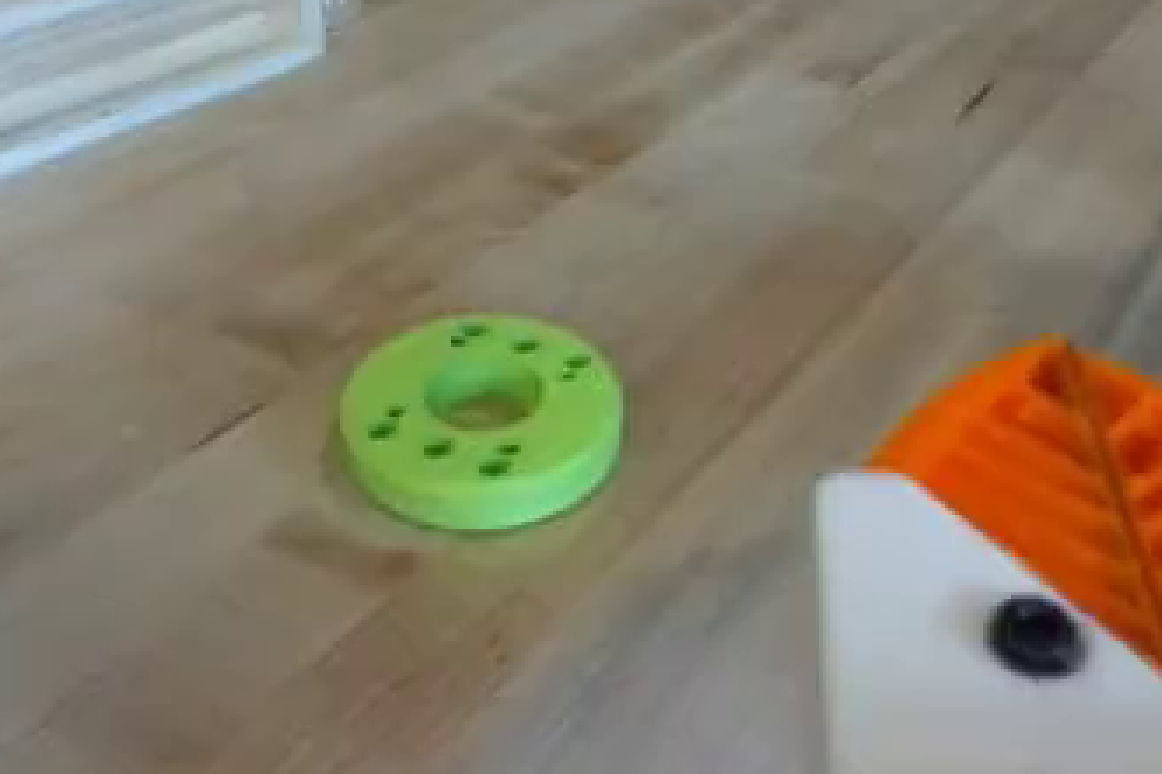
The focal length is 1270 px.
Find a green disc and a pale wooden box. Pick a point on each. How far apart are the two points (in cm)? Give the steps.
Green disc: at (484, 408), depth ≈ 42.1 cm
Pale wooden box: at (26, 40), depth ≈ 53.0 cm
Difference across the image ≈ 25.9 cm
Depth difference = 53.0 - 42.1 = 10.9 cm
Straight-line distance = sqrt(difference across the image^2 + depth difference^2) = sqrt(25.9^2 + 10.9^2) = 28.1 cm
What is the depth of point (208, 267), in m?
0.482
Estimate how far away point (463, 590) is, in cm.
36.8
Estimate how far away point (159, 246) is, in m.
0.491
